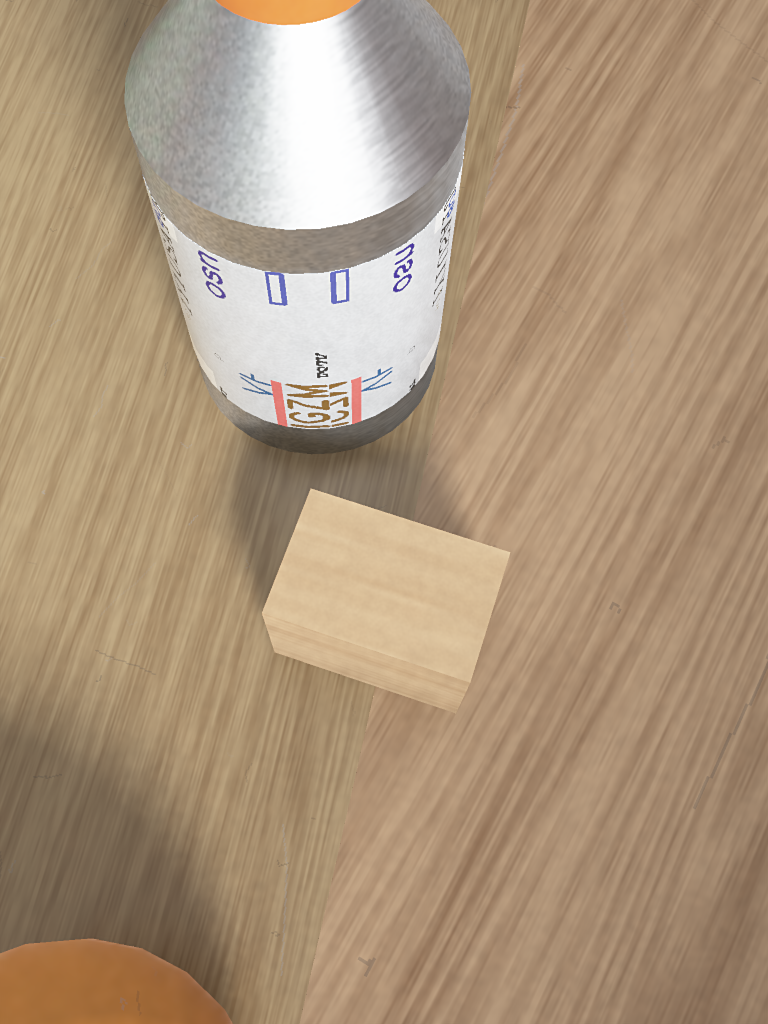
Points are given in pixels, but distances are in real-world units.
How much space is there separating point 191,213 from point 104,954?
132mm

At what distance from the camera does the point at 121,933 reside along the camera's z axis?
0.738 ft

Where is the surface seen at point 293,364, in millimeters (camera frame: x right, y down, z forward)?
(-19, -32, 224)

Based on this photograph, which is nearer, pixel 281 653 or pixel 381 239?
pixel 381 239

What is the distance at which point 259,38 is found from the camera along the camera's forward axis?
0.536 feet

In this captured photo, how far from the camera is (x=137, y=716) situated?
242 millimetres

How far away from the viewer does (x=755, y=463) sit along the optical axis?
0.269 metres

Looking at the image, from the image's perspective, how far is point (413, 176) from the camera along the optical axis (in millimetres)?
182

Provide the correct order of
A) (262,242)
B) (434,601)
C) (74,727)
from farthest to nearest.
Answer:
(74,727), (434,601), (262,242)

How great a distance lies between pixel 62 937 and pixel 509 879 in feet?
0.321

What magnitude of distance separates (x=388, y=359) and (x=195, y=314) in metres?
0.043

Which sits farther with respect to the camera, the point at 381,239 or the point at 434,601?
the point at 434,601

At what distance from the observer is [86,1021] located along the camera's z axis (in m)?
0.166

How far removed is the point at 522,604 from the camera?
0.254m

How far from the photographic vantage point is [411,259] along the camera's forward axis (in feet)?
0.663

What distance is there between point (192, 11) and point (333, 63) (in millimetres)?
25

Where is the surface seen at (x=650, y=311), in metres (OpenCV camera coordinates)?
(0.073, -0.055, 0.285)
